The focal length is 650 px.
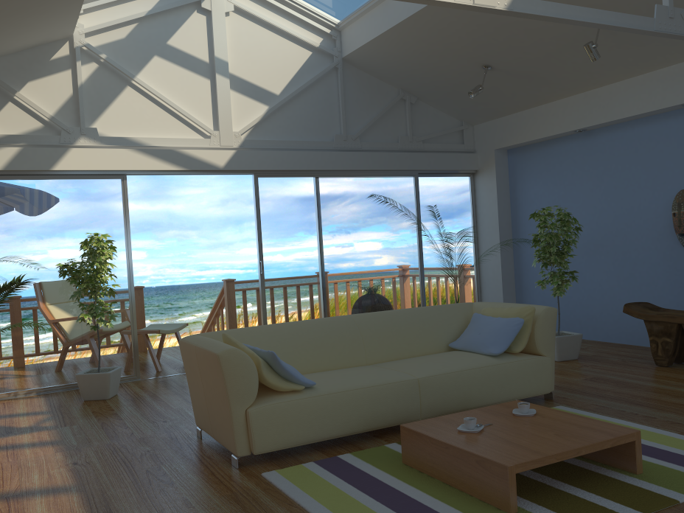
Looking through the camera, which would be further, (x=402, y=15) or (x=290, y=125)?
(x=290, y=125)

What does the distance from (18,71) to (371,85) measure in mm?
3667

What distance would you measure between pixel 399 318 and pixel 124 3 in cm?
409

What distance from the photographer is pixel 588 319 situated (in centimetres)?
700

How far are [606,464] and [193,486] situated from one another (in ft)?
6.63

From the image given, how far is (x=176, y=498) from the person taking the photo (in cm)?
308

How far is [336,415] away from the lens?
3651 millimetres

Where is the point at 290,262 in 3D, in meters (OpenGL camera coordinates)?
(-0.55, -0.07, -6.97)

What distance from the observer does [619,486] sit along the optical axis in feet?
9.49

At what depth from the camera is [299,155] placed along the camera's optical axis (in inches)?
274

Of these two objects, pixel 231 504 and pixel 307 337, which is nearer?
pixel 231 504

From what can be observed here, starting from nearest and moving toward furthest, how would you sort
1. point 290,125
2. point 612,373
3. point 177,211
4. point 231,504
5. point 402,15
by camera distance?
point 231,504
point 612,373
point 402,15
point 290,125
point 177,211

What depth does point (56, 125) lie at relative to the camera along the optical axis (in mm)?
5932

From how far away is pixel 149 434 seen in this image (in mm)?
4246

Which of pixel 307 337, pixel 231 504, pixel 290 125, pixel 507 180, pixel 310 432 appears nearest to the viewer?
pixel 231 504

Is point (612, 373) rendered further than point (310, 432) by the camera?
Yes

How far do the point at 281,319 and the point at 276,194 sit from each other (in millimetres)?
1319

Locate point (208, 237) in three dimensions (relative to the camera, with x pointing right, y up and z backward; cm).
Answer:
(-270, 38, -1313)

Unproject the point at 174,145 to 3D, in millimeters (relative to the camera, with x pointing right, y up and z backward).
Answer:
(-1644, 1087, -6387)

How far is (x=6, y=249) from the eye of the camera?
5.74 meters

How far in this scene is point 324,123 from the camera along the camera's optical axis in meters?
7.22

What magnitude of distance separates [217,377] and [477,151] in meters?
5.52

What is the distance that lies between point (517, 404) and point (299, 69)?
4.70 meters
